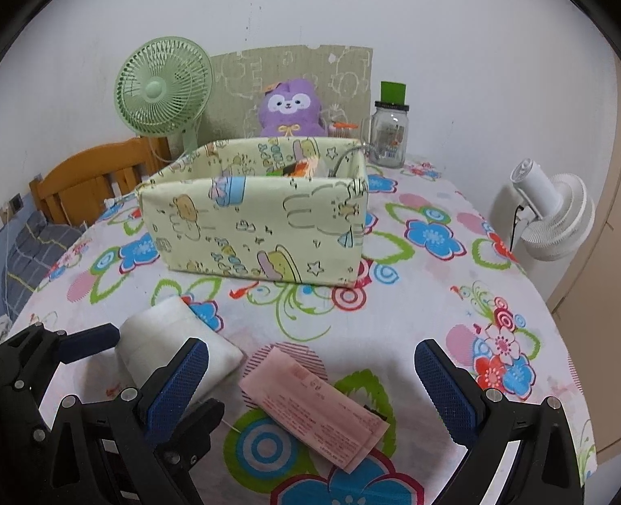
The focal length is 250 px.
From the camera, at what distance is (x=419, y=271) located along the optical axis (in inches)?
9.04

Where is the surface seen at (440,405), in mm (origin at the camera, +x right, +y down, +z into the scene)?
(51, 59, 74)

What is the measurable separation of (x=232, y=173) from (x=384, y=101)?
33.5cm

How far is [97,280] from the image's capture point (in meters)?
0.23

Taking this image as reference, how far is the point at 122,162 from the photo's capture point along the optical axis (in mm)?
587

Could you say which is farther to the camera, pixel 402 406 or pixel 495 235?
pixel 495 235

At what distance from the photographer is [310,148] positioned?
281 mm

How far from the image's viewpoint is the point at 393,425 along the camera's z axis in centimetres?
11.9

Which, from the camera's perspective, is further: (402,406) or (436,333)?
(436,333)

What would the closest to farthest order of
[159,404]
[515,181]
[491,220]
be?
1. [159,404]
2. [515,181]
3. [491,220]

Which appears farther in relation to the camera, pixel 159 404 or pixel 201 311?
pixel 201 311

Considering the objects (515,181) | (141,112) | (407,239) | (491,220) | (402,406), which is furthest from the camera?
(491,220)

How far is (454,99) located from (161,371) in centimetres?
73.8

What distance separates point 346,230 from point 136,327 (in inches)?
6.83

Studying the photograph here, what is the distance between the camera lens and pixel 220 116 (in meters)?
0.56

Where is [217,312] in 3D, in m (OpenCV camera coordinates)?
(-0.078, 0.049, 0.194)

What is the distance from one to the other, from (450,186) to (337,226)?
1.245 feet

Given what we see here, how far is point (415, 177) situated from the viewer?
1.473 ft

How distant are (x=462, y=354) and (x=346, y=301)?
4.19 inches

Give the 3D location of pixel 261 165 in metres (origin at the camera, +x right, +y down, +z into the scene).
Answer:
(-0.061, -0.110, 0.299)

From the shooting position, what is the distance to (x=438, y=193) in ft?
1.28

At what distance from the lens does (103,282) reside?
22.4cm

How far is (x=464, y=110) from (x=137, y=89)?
0.75 m
